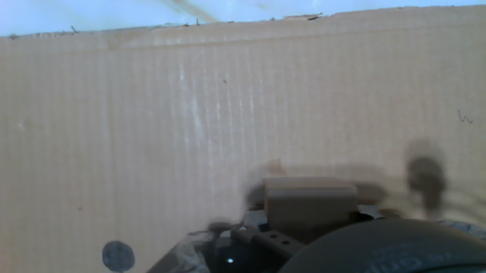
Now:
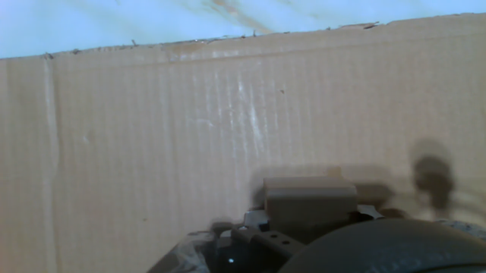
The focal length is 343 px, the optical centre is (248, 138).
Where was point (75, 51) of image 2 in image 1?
[13, 37]
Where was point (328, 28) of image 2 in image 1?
[272, 18]
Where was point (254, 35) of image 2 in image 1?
[198, 23]
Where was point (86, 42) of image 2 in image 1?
[25, 27]
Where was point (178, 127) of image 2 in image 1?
[117, 116]
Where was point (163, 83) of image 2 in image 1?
[103, 71]
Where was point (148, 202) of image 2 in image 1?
[84, 193]
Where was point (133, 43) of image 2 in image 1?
[73, 29]
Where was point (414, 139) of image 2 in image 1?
[356, 132]
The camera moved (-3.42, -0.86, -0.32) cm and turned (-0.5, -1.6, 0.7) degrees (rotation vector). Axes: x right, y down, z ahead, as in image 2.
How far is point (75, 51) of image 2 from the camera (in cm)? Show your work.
In image 1: (13, 37)
Lens distortion: small
With the camera's turn undone = (13, 37) rotated by (0.5, 1.6, -0.7) degrees = (25, 38)
Parallax in x = 25 - 75 = -50 px
Pixels from centre = 25 - 248 = -223 px
Depth = (focal length * move right - pixels from centre * move ahead) / parallax = (343 * (-3.42) - (-223) * (-0.32)) / (-50) = (-1173.06 - 71.36) / (-50) = -1244.42 / (-50) = 24.9 cm
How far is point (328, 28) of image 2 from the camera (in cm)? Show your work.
In image 1: (272, 18)
Lens distortion: small
With the camera's turn undone = (272, 18) rotated by (0.5, 1.6, -0.7) degrees = (280, 14)
Parallax in x = 280 - 328 = -48 px
Pixels from centre = 280 - 248 = 32 px
Depth = (focal length * move right - pixels from centre * move ahead) / parallax = (343 * (-3.42) - 32 * (-0.32)) / (-48) = (-1173.06 - (-10.24)) / (-48) = -1162.82 / (-48) = 24.2 cm
